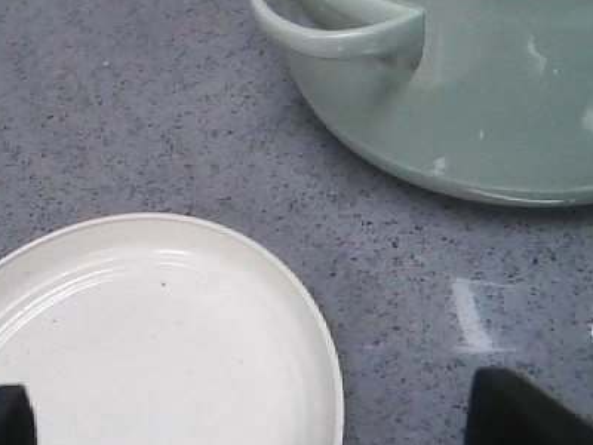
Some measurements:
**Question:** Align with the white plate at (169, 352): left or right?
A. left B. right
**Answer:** A

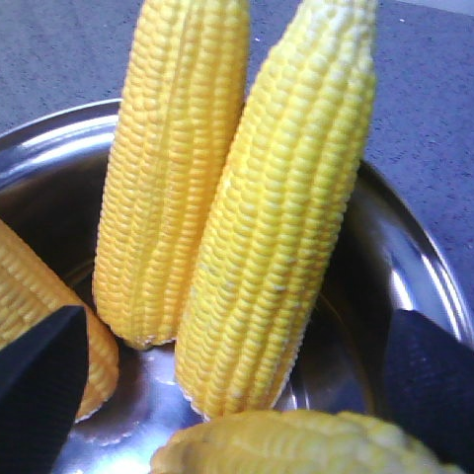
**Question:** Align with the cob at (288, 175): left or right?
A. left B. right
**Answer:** B

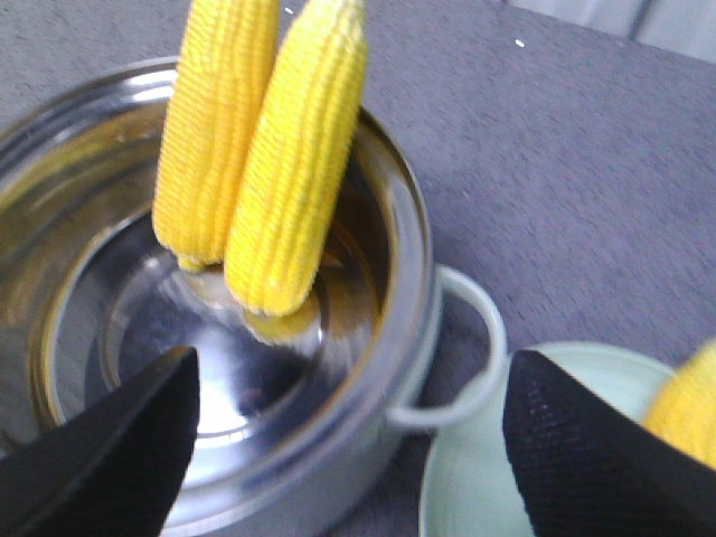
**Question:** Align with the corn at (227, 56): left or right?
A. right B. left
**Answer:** B

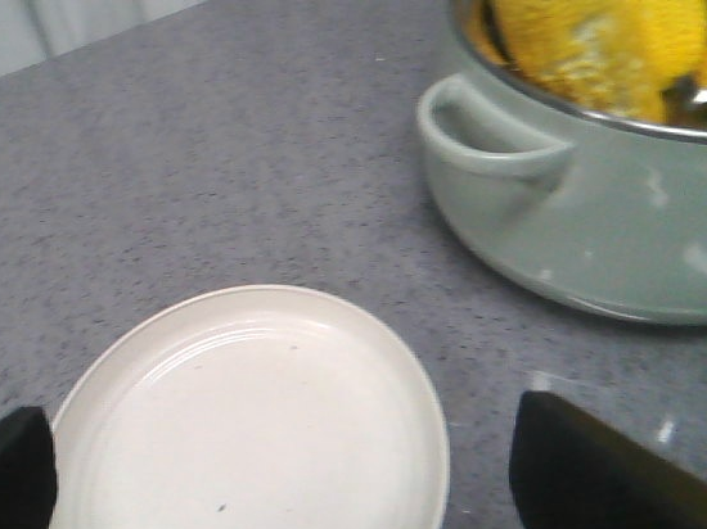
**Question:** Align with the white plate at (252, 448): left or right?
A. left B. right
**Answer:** A

